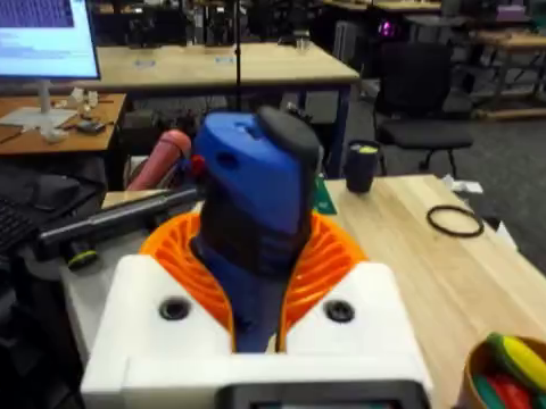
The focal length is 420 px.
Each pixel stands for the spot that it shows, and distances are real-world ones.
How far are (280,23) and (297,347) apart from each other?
14.321 feet

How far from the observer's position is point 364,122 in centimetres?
372.4

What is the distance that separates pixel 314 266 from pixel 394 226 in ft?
2.361

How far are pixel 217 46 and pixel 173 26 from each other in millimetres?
321

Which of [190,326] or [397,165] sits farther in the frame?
[397,165]

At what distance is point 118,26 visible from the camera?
2630 millimetres

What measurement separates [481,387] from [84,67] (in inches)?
56.06

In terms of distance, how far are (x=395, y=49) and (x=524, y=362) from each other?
233.1cm

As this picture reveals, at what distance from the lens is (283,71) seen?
221.3 centimetres

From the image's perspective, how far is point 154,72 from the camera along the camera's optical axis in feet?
6.990

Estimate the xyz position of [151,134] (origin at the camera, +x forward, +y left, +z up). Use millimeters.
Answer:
(2441, 725, 419)

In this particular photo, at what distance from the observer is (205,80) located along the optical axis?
6.652 ft

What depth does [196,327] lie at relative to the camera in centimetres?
10.6

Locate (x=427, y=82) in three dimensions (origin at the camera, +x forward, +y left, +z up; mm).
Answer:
(2571, -928, 742)

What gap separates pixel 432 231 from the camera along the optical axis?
0.814 m

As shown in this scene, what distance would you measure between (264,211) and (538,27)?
16.455ft

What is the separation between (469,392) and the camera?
1.417ft

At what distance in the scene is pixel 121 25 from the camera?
8.602ft

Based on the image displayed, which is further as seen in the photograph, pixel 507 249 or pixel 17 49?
pixel 17 49

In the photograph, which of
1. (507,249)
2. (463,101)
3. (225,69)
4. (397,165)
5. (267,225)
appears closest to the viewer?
(267,225)

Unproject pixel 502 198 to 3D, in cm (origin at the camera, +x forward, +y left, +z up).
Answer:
(272.6, -144.2, 4.1)

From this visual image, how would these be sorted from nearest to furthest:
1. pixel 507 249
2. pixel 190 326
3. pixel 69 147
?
pixel 190 326 < pixel 507 249 < pixel 69 147

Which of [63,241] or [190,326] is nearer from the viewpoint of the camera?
[190,326]
